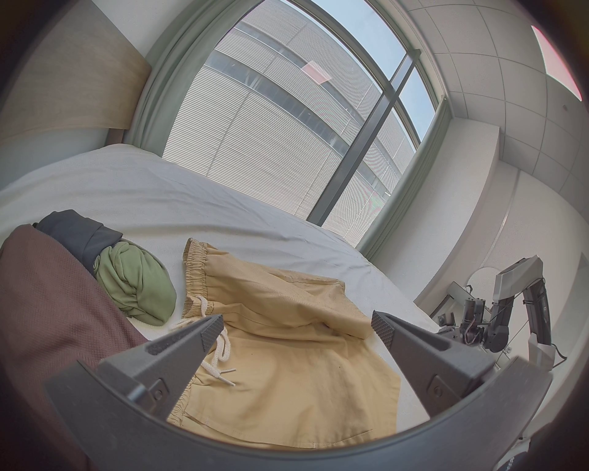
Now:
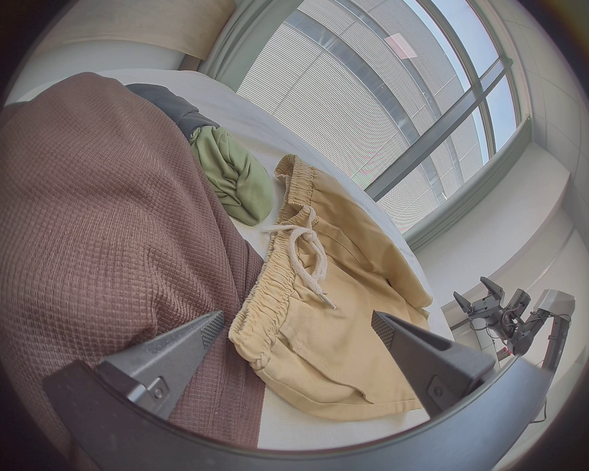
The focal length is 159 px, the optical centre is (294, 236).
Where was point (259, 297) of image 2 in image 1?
hidden
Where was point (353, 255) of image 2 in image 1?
[261, 323]
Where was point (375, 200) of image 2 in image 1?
[319, 223]
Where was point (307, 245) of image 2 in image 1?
hidden
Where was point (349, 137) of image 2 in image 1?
[279, 174]
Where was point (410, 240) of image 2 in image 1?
[366, 248]
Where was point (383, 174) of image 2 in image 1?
[321, 198]
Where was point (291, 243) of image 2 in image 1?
hidden
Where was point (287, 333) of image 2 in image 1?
[191, 412]
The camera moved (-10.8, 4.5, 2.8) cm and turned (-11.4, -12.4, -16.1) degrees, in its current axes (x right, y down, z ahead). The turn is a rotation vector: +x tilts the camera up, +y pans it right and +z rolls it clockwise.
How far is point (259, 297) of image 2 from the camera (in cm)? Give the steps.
Same point in image 1: hidden, so can't triangulate
Depth ≈ 10.2 cm
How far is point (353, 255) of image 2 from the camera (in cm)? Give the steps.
Same point in image 1: (261, 323)
Lens distortion: too large to triangulate
Depth ≈ 21.3 cm
